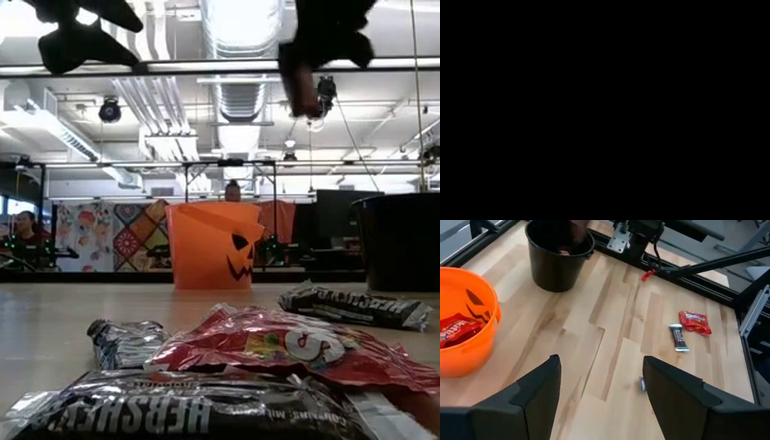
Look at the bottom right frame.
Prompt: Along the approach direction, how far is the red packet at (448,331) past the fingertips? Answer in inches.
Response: Around 7.6 in.

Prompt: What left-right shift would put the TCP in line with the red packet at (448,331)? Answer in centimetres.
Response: 22.2 cm to the left.

